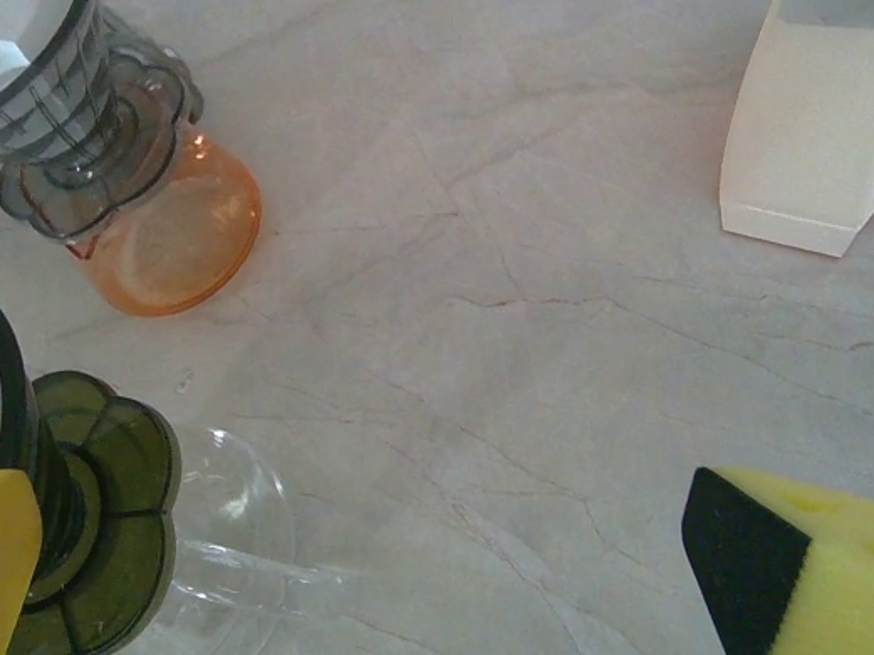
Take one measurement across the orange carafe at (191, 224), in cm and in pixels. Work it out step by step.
Physical span: about 10.7 cm
Endpoints: (120, 310), (242, 164)
Span in the image = sqrt((242 - 120)^2 + (310 - 164)^2) = 190 px
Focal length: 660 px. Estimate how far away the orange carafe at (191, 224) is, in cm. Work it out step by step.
Distance from the camera = focal length * physical span / span in the image = 660 * 10.7 / 190 = 37.2 cm
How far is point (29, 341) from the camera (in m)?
0.370
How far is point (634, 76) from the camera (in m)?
0.340
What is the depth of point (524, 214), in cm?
32.0
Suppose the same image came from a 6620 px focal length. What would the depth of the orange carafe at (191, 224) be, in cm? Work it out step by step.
Distance from the camera = focal length * physical span / span in the image = 6620 * 10.7 / 190 = 372.8 cm
